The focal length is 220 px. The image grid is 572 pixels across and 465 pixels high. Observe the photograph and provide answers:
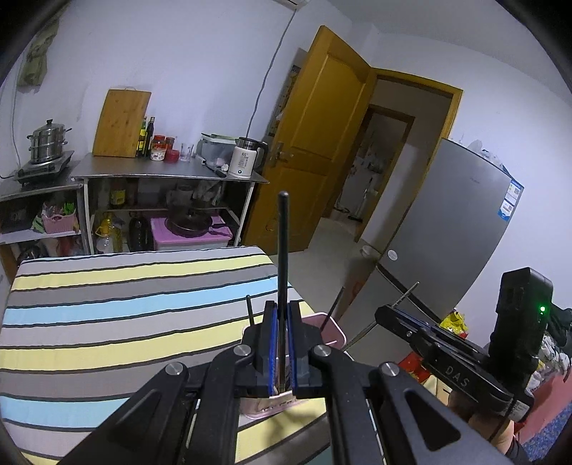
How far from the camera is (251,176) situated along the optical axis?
53.95 inches

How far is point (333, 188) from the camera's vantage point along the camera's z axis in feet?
6.71

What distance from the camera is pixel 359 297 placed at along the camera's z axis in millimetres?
1283

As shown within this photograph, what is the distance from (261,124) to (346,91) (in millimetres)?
793

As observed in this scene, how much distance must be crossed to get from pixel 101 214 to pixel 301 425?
62.12 inches

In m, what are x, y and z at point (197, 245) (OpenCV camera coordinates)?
(-0.565, -0.022, 1.370)

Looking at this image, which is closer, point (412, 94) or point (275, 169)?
point (275, 169)

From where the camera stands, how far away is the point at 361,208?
388.5cm

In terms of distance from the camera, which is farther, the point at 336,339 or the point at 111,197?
the point at 111,197

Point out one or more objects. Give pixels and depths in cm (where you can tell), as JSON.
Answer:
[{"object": "long black chopstick", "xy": [282, 243]}, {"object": "striped cloth", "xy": [107, 286], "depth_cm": 37.3}, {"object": "pink basket", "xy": [334, 327], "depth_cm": 33.6}, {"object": "open yellow door", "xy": [322, 143], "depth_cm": 164.6}, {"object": "thin metal utensil", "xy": [364, 332]}, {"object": "white kettle", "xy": [244, 159], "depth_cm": 125.7}]

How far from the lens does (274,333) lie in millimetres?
94

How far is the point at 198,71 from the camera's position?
105.2 centimetres

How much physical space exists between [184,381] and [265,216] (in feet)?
5.55

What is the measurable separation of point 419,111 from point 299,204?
7.656 feet

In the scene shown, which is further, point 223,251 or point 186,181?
point 186,181

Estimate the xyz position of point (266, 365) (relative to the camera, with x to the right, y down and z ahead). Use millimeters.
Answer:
(-6, 44, 75)

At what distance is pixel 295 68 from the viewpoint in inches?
56.44

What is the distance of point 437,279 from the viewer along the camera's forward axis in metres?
0.90
